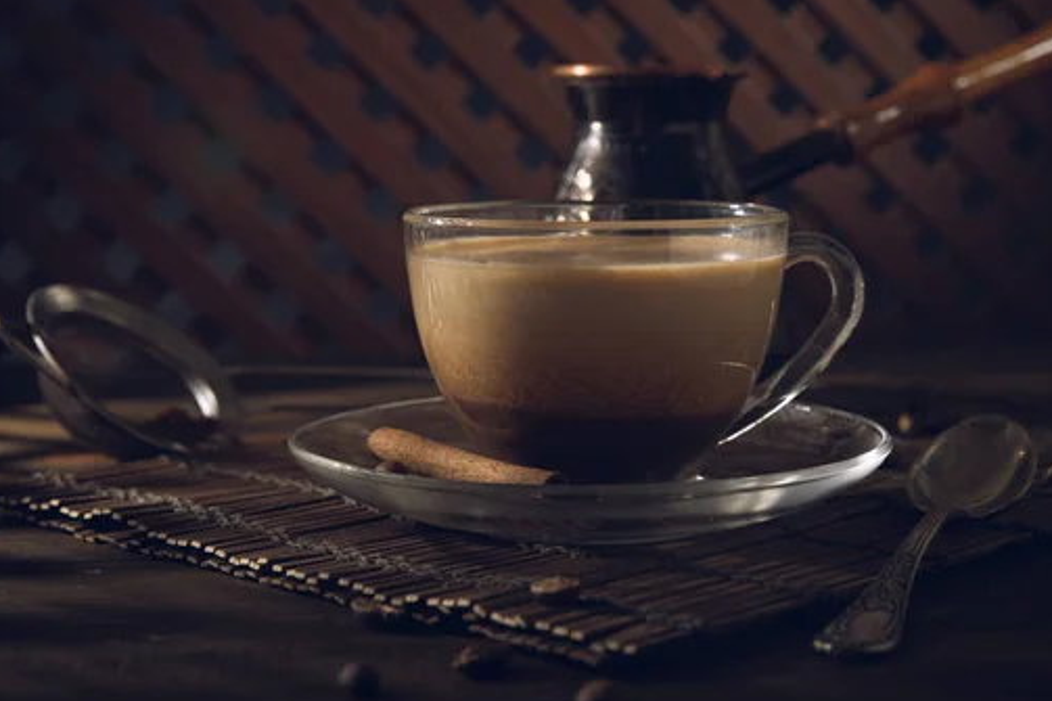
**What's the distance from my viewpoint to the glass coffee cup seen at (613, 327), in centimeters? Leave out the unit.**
65.9

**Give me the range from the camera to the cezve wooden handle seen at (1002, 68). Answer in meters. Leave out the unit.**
0.876

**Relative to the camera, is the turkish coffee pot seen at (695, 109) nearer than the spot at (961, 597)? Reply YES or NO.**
NO

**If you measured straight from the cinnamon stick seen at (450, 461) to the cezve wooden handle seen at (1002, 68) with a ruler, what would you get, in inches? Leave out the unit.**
11.0

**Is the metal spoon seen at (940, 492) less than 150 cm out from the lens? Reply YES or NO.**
YES

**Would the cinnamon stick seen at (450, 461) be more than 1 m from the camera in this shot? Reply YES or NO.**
NO

